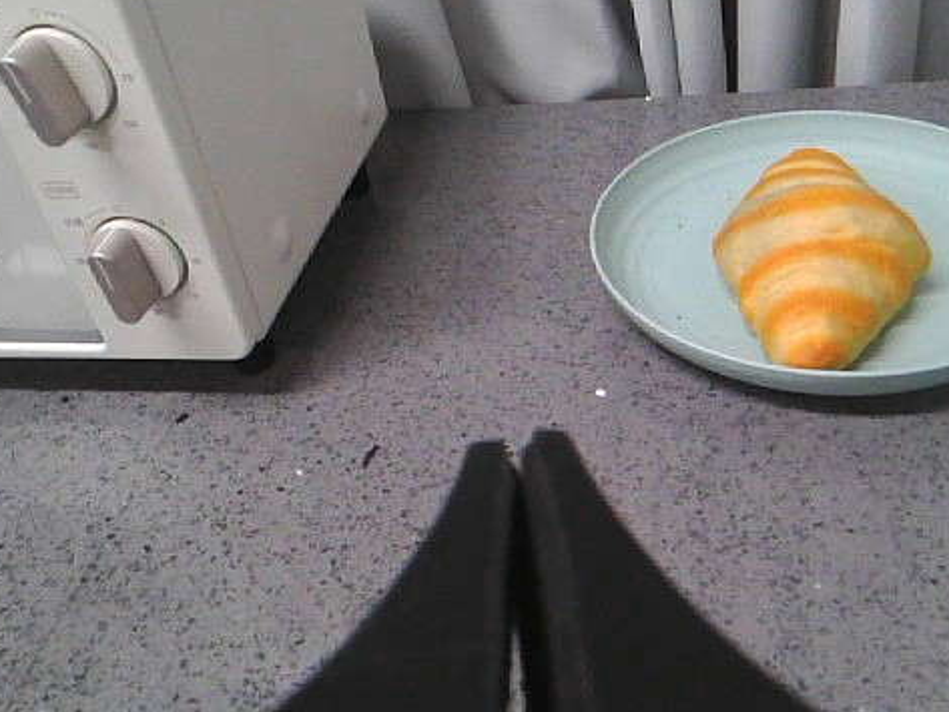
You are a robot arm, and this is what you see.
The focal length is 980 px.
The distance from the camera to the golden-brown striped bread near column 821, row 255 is 14.9 in.
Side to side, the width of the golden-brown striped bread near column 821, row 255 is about 3.1 in.
